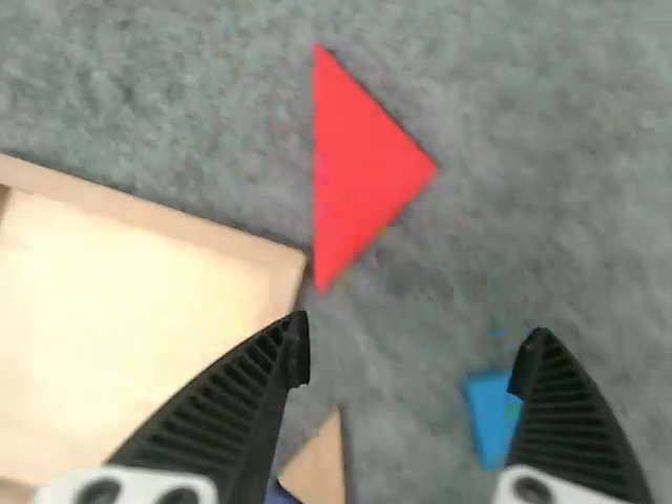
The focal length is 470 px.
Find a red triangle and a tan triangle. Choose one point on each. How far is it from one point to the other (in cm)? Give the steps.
Red triangle: at (357, 177), depth ≈ 19.3 cm
Tan triangle: at (321, 462), depth ≈ 18.7 cm
Offset across the image ≈ 11.4 cm
Depth offset = 19.3 - 18.7 = 0.6 cm
Straight-line distance = sqrt(offset across the image^2 + depth offset^2) = sqrt(11.4^2 + 0.6^2) = 11.4 cm
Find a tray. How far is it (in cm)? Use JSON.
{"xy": [158, 218], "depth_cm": 17.4}
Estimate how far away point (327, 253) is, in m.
0.190
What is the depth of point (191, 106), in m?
0.188
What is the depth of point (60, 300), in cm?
17.6
